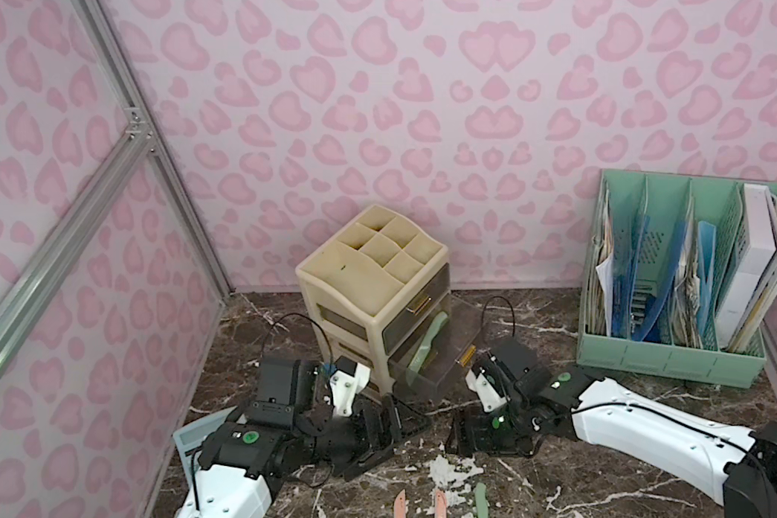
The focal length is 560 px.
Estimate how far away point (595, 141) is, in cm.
101.6
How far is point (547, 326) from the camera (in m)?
1.170
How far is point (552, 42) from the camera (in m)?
0.892
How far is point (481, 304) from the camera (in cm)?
121.5
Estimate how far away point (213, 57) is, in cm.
89.3
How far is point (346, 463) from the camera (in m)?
0.688
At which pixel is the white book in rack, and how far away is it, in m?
(767, 251), 0.937 m
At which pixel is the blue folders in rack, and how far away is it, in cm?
(629, 251), 98.6 cm
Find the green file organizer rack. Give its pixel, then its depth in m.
(679, 269), 0.951 m
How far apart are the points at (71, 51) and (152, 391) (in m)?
0.553
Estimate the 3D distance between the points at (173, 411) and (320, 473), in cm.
35.4
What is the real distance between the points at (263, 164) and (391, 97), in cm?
28.0
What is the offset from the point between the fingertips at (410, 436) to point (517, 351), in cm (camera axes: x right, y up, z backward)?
13.9, 11.8, 6.2
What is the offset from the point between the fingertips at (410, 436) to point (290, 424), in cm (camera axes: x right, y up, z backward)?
-11.6, 4.2, 15.8
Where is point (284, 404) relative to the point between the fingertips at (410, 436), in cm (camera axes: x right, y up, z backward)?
-12.2, 6.4, 16.0
